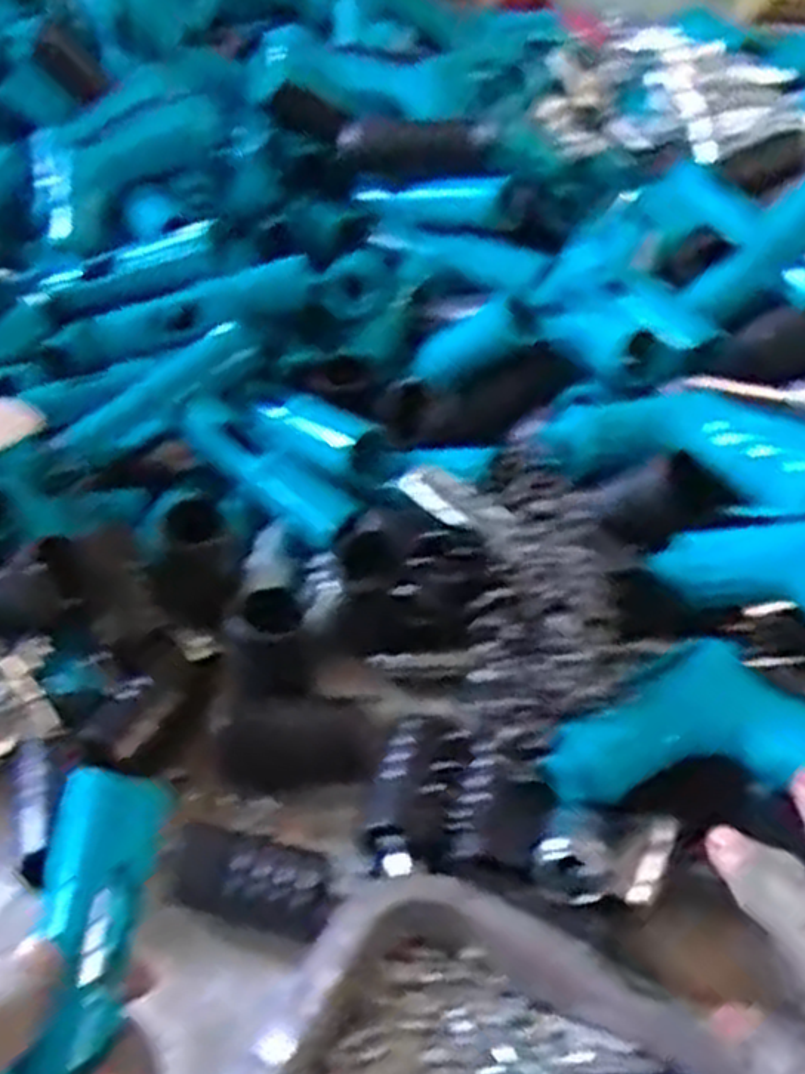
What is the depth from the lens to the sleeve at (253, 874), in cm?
45.2
